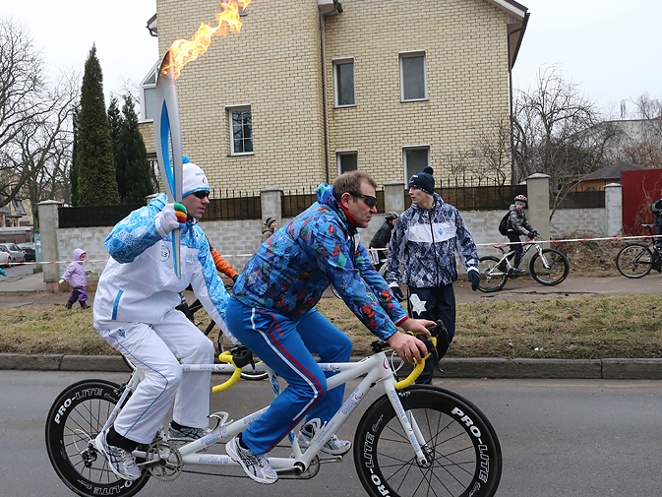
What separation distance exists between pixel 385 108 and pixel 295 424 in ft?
55.6

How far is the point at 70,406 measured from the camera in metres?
3.87

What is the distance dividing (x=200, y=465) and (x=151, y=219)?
4.55 feet

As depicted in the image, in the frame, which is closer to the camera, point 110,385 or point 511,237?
point 110,385

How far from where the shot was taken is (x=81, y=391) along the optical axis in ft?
12.6

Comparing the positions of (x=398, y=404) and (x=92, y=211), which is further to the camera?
(x=92, y=211)

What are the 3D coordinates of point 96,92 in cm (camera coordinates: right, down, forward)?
(-699, -467, 1896)

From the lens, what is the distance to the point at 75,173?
25.0 meters

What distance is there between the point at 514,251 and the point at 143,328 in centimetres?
1050

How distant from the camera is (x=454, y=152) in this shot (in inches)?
737

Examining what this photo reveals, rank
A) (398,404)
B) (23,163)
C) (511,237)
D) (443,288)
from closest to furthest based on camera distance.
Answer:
(398,404) → (443,288) → (511,237) → (23,163)

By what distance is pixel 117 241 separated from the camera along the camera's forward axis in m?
3.40

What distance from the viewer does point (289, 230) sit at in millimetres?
3211

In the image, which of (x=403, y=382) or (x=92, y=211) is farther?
(x=92, y=211)

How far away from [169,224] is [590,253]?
45.9 ft

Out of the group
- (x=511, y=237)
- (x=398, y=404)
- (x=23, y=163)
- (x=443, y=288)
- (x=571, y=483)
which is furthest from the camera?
(x=23, y=163)

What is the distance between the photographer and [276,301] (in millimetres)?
3280

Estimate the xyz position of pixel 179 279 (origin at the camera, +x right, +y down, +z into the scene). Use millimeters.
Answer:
(-902, 187, 3779)

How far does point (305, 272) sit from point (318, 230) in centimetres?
26

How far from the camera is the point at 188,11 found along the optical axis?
61.7 ft

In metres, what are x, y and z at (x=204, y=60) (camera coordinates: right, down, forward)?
(-3.82, -5.66, 19.13)

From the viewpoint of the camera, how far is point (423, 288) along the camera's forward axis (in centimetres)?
583

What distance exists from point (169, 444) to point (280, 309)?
106 centimetres
